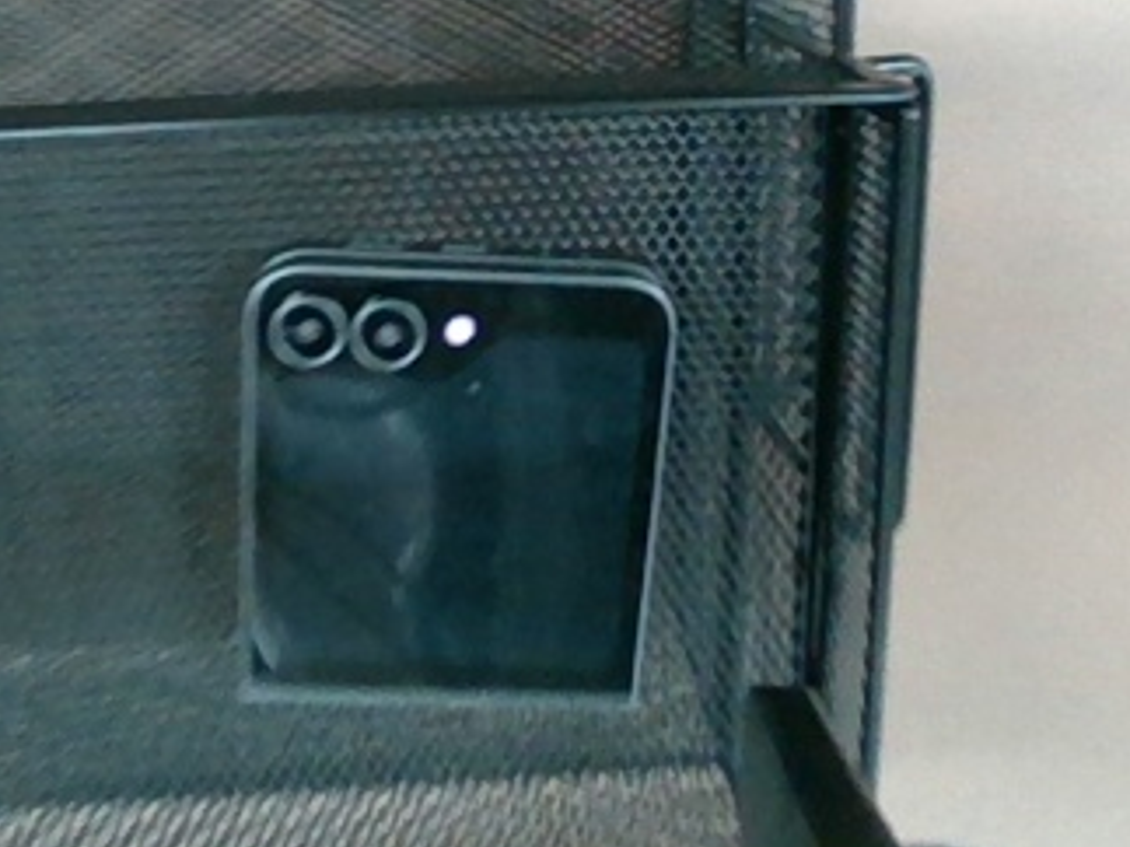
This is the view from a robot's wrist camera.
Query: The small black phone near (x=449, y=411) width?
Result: around 72 millimetres
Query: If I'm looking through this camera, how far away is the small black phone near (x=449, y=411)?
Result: around 230 millimetres
